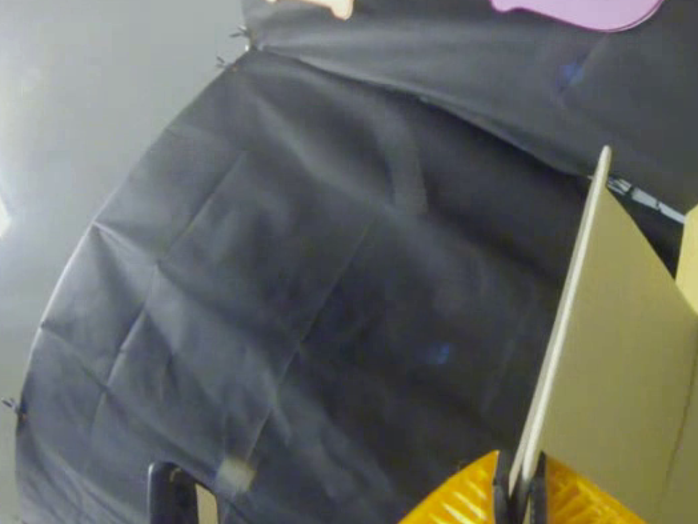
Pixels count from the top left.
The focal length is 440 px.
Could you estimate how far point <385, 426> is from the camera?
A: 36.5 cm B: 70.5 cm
B: 70.5 cm
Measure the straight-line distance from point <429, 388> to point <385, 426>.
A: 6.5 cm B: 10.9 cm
B: 10.9 cm
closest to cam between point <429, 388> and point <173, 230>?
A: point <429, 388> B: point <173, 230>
A: point <429, 388>
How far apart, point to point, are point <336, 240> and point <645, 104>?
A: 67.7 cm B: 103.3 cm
A: 67.7 cm
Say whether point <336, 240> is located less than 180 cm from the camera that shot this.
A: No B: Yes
B: Yes
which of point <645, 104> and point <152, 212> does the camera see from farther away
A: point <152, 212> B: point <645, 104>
A: point <152, 212>
